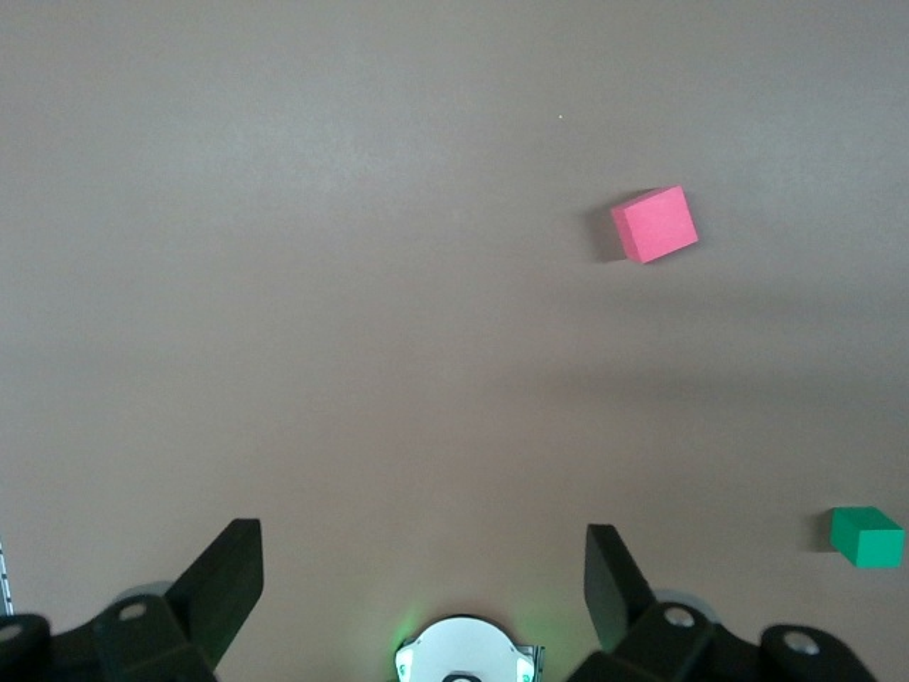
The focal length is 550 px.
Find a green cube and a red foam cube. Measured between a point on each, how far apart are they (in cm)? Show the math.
Green cube: at (867, 536), depth ≈ 63.1 cm
Red foam cube: at (655, 223), depth ≈ 54.8 cm
Offset in the image plane ≈ 43.9 cm
Depth offset = 63.1 - 54.8 = 8.3 cm
Straight-line distance = √(offset in the image plane² + depth offset²) = √(43.9² + 8.3²) = 44.7 cm
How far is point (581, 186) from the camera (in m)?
0.600
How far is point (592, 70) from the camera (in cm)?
57.1
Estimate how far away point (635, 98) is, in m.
0.575
